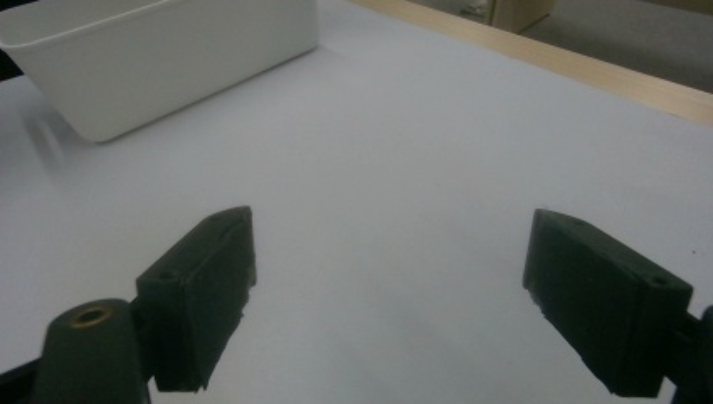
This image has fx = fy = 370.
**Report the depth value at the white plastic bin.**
29.4 centimeters.

